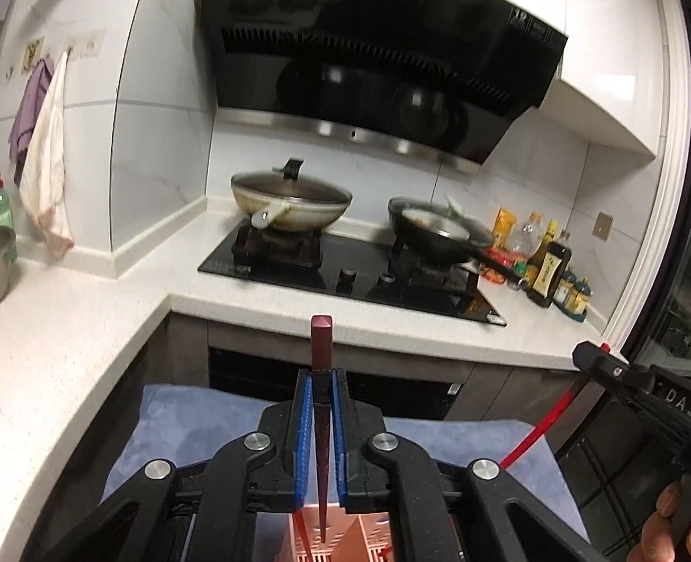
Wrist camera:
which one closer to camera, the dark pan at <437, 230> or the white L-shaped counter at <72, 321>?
The white L-shaped counter, I think.

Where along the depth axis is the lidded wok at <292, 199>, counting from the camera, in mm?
The camera is 721 millimetres from the lidded wok at <292, 199>.

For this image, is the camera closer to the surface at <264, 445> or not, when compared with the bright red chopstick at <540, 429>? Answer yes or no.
Yes

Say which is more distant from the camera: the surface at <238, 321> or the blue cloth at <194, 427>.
The surface at <238, 321> is deeper.

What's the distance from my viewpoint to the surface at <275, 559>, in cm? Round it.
It's about 25 centimetres away.

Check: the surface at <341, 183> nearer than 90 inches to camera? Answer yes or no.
Yes

